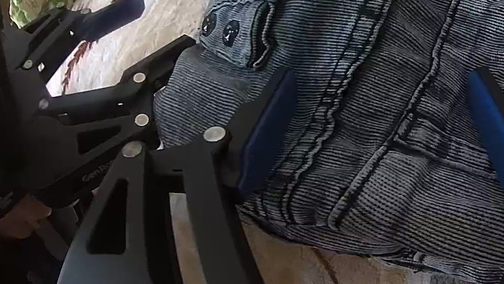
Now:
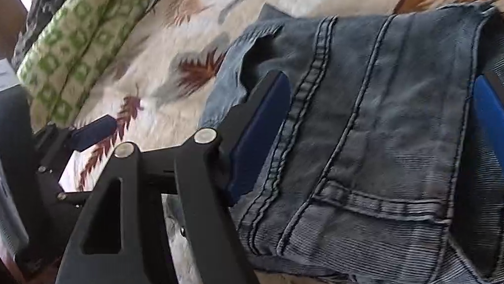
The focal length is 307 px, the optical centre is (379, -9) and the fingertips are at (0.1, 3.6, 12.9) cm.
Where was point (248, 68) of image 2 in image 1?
out of view
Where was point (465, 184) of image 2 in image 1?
out of view
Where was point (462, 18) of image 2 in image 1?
out of view
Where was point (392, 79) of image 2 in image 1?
out of view
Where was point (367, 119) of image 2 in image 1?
[466, 29]
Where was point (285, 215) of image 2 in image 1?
[349, 163]
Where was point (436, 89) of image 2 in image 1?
out of view
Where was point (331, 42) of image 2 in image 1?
out of view
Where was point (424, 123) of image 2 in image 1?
out of view
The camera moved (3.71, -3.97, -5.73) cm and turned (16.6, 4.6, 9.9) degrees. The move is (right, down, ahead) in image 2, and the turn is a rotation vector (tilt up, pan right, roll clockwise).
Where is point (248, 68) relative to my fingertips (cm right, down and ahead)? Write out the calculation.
Same point in image 1: out of view, so can't triangulate
Estimated depth ≈ 19.3 cm
Right of the camera ≈ -9.0 cm
Down from the camera ≈ 5.3 cm
Offset = (right, down, depth) − fingertips = (-9.0, 5.3, 19.3) − (0.1, 3.6, 12.9) = (-9.1, 1.7, 6.4) cm
Between the fingers? no
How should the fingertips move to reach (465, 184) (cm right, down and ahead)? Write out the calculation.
Same point in image 1: out of view, so can't triangulate
Estimated depth ≈ 13.2 cm
Right of the camera ≈ 4.5 cm
Down from the camera ≈ 10.0 cm
Offset = (right, down, depth) − fingertips = (4.5, 10.0, 13.2) − (0.1, 3.6, 12.9) = (4.4, 6.4, 0.3) cm
Between the fingers? no
